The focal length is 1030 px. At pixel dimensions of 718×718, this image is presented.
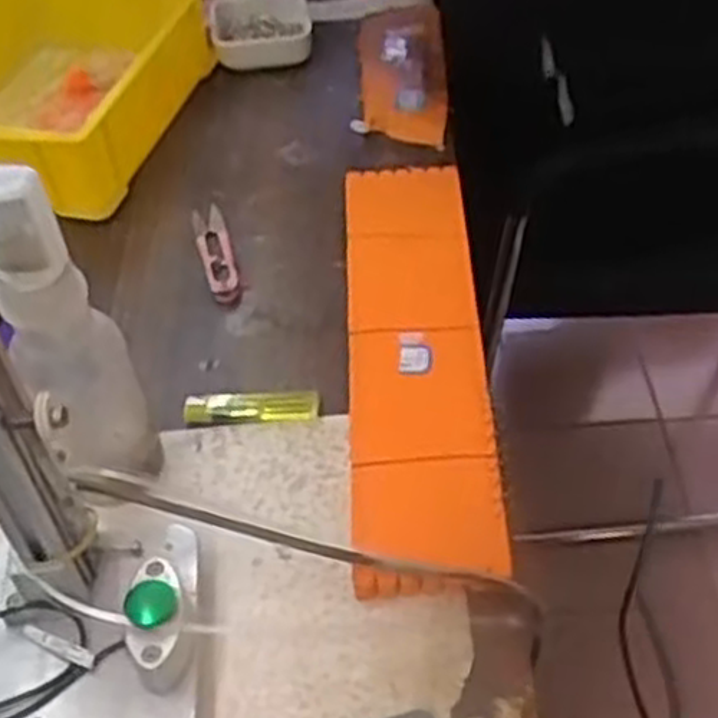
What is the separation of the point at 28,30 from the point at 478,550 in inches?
24.02

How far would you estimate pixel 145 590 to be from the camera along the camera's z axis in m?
0.473

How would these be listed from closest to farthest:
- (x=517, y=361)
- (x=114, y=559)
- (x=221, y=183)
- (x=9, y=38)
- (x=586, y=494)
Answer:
(x=114, y=559)
(x=221, y=183)
(x=9, y=38)
(x=586, y=494)
(x=517, y=361)

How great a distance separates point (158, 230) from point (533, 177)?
13.68 inches

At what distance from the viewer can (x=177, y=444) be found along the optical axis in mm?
602

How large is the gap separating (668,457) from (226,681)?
1.018m

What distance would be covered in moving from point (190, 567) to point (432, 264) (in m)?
0.259

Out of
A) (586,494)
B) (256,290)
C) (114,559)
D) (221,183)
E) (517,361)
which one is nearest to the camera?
(114,559)

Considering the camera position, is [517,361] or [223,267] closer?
[223,267]

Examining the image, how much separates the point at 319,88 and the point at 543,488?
0.676 meters

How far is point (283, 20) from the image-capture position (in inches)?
34.08

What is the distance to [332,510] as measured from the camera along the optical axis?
55.6 cm

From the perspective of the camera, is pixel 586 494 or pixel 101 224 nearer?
pixel 101 224

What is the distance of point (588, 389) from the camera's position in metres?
1.596

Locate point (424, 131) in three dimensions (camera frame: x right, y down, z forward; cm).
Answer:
(4.9, -16.8, 77.7)

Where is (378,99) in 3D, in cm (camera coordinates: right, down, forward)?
(1.6, -19.6, 80.0)

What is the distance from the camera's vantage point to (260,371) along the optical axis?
638mm

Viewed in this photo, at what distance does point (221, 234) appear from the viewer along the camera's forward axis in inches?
28.21

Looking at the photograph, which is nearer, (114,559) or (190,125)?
(114,559)

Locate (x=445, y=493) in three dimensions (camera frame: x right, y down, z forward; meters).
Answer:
(0.046, 0.071, 0.539)

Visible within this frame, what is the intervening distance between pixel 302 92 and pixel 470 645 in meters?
0.493

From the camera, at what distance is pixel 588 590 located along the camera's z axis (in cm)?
122.0

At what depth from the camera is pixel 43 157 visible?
702mm
